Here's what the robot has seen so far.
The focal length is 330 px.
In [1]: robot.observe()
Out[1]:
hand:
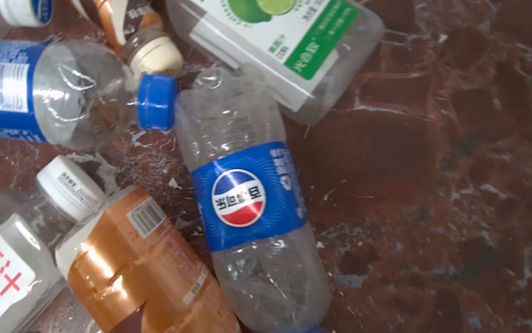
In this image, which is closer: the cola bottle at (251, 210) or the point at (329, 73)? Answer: cola bottle at (251, 210)
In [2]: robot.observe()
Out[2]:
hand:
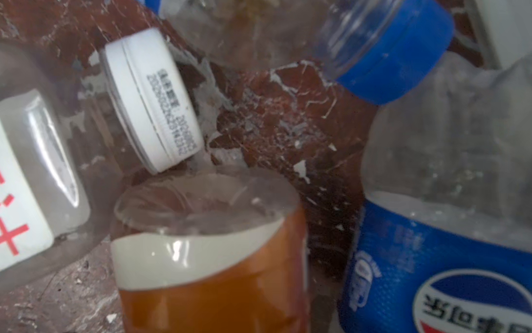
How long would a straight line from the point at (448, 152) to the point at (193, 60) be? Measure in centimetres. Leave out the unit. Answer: 8.7
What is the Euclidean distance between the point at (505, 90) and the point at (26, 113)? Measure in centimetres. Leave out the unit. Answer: 12.1
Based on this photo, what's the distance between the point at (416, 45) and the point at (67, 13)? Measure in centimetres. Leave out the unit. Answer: 11.6
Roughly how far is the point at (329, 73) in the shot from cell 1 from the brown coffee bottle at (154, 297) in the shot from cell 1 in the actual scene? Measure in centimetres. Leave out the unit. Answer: 14.3
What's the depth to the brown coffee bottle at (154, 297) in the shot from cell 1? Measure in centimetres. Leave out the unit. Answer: 14.2
